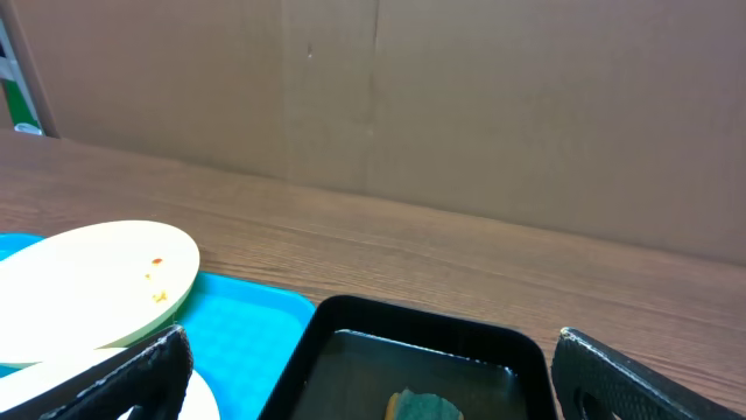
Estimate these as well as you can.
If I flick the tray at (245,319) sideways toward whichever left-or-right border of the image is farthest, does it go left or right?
Right
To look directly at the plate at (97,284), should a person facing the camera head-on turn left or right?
Right
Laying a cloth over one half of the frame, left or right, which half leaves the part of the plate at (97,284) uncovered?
Right
